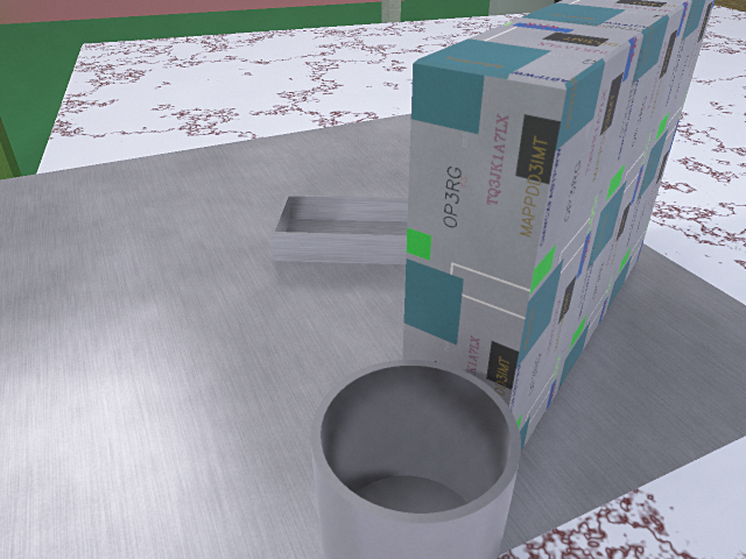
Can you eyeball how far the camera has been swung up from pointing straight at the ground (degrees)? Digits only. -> 56
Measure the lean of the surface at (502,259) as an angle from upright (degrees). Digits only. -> 0
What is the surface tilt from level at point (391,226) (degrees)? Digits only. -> 2
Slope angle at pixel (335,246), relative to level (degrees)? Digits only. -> 90
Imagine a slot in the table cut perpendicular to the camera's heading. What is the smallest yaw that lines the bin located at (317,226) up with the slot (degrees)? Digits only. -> 3
